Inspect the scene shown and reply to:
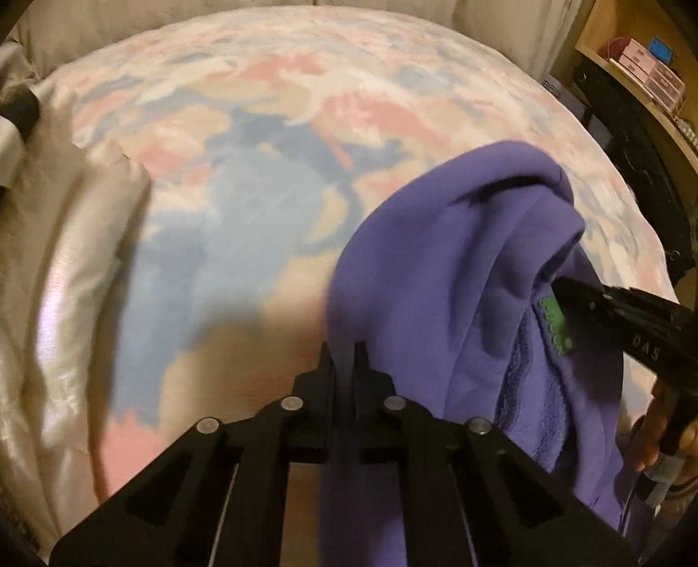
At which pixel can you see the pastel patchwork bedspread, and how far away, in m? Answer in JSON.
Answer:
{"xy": [262, 127], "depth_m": 0.201}

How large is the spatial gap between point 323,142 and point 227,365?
17.8 cm

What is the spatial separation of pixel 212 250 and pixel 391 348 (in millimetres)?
114

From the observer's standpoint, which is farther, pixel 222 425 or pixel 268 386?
pixel 268 386

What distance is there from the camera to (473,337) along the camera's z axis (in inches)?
5.32

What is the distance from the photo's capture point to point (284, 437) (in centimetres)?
6.5

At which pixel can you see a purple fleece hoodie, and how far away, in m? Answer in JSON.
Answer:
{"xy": [441, 243], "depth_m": 0.133}

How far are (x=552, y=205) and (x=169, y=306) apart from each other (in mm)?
226

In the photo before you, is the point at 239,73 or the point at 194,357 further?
the point at 239,73

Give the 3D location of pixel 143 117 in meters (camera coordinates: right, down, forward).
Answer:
(-0.217, -0.173, 0.191)

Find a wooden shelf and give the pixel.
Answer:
[616,26]

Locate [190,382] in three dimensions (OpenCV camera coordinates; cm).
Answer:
(-8.0, 5.1, 11.7)

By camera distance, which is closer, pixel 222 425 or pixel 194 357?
pixel 222 425

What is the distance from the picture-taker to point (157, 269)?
137 mm

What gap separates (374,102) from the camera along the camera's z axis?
24.9cm

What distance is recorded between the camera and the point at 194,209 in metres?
0.158

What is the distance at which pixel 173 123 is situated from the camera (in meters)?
0.190

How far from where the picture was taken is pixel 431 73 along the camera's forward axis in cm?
33.3

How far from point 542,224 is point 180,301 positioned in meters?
0.204

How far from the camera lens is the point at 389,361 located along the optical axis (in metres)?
0.121
